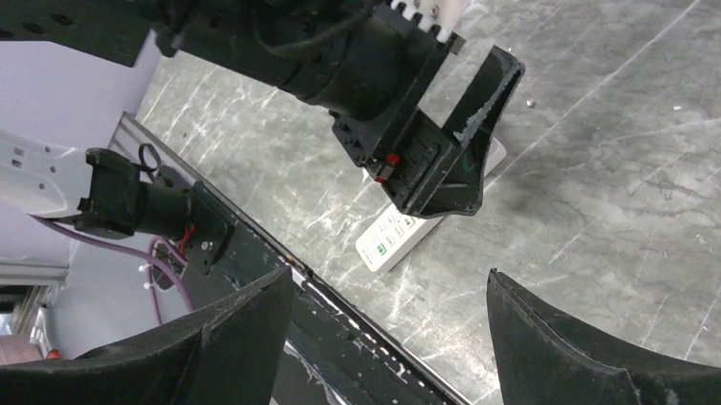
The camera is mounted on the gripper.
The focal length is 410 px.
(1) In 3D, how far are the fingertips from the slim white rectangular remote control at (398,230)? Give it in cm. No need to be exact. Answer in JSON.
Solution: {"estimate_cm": 20}
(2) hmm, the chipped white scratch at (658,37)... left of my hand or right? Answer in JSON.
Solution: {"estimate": "right"}
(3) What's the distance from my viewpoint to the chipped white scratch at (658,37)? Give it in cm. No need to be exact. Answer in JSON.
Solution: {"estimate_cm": 28}
